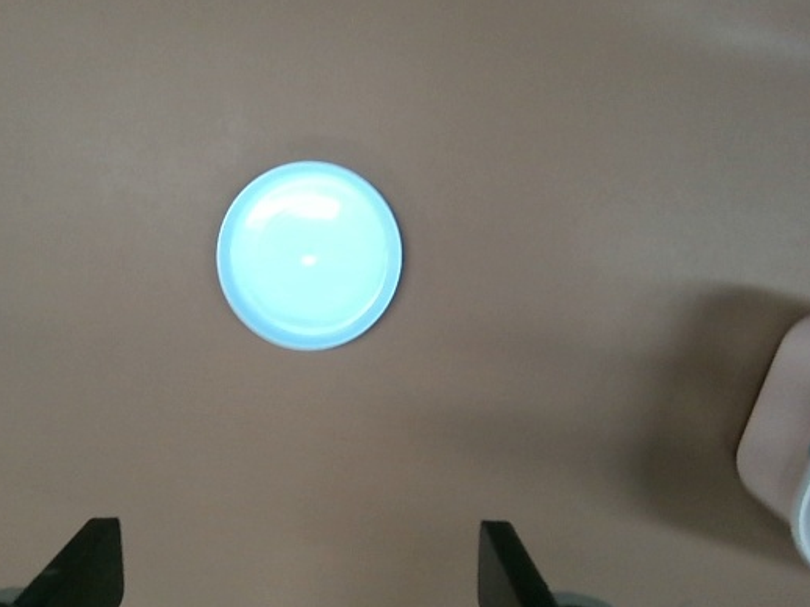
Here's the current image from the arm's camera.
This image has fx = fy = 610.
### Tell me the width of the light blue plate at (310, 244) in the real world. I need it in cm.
Edge to edge, the light blue plate at (310, 244) spans 18.4cm.

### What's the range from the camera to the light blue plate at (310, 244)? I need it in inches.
The estimated depth of the light blue plate at (310, 244) from the camera is 24.1in.

